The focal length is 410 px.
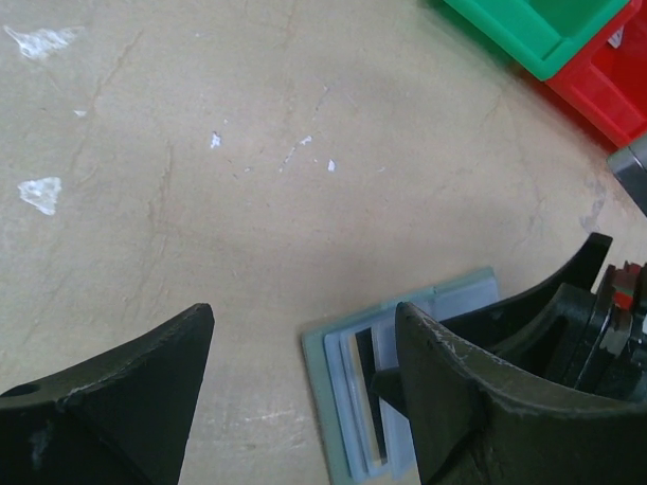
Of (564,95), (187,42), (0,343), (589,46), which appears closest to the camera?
(0,343)

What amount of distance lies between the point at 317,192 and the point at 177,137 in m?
0.084

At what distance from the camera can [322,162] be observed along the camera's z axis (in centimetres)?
25.2

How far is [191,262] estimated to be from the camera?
0.706 ft

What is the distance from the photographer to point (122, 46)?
0.204 metres

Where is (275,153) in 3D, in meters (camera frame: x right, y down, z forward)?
(-0.028, -0.052, 0.238)

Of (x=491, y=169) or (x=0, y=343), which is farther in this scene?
(x=491, y=169)

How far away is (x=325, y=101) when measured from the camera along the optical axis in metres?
0.254

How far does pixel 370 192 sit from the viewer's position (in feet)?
0.875

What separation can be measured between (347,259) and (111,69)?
6.43 inches

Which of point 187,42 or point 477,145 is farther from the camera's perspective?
point 477,145

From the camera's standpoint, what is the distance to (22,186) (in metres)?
0.183

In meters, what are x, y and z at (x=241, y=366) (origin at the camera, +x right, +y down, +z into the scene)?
(-0.045, 0.068, 0.225)

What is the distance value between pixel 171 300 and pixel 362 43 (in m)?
0.199

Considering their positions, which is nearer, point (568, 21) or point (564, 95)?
point (568, 21)

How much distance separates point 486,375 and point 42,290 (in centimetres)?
19.1

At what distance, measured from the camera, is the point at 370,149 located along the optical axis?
0.879 feet

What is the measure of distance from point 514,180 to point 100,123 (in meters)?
0.292

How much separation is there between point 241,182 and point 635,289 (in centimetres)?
18.8

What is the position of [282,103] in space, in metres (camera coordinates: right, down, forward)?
(-0.024, -0.082, 0.241)

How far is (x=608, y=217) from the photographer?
0.387m

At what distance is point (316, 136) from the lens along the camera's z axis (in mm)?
250

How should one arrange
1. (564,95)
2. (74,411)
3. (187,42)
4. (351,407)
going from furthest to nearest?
(564,95) > (351,407) > (187,42) > (74,411)
